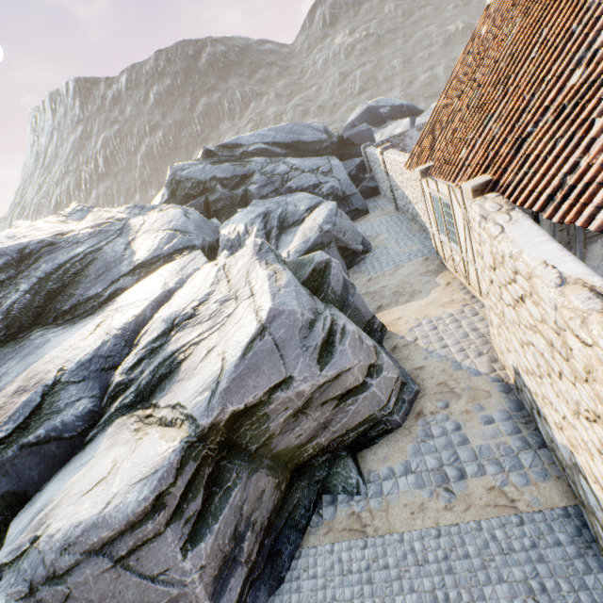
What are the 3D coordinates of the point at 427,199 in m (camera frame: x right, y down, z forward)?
(3.68, -2.99, 8.83)

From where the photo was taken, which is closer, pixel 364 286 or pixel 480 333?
pixel 480 333

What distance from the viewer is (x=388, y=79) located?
5762 centimetres

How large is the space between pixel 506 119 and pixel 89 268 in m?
13.3

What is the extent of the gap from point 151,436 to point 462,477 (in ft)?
15.2

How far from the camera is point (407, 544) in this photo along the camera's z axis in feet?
13.1

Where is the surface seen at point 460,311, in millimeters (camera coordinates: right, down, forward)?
(3890, 242, 7387)

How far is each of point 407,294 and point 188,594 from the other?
7923 mm

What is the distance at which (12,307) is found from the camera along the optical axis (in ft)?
31.7

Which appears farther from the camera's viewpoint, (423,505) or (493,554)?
(423,505)

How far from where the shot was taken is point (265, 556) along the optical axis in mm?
4309

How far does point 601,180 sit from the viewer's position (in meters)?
3.15

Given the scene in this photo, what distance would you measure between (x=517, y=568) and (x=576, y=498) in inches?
43.8

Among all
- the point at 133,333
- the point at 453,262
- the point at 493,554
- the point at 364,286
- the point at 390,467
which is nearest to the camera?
the point at 493,554

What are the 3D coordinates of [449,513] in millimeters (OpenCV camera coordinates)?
(2009, 2877, 4082)

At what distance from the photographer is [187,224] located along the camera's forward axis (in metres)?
12.7

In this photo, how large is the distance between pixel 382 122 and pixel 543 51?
25.7m

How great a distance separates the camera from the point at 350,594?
12.5 feet

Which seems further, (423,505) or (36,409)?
(36,409)

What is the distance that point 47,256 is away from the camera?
11555 millimetres

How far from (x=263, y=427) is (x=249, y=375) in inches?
32.0

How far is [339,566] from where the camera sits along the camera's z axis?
13.4 feet

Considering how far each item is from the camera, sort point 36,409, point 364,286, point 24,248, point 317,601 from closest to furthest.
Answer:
point 317,601
point 36,409
point 364,286
point 24,248
